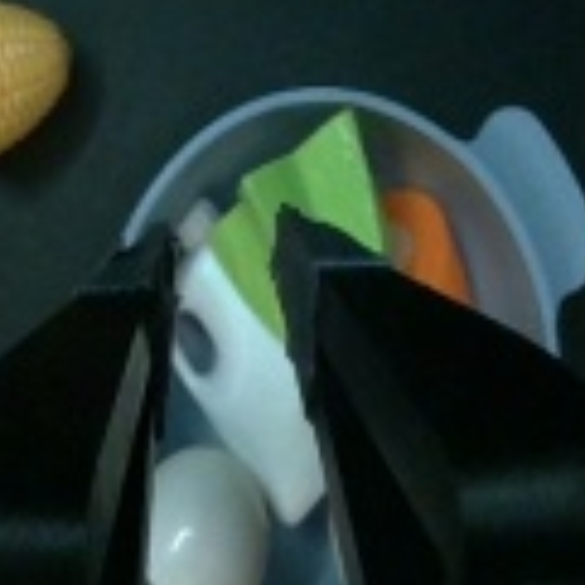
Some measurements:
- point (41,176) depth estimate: 27.2 cm.
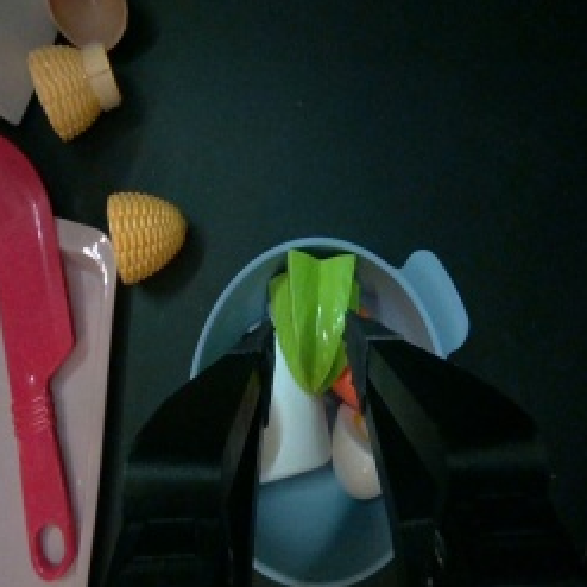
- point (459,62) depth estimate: 26.6 cm.
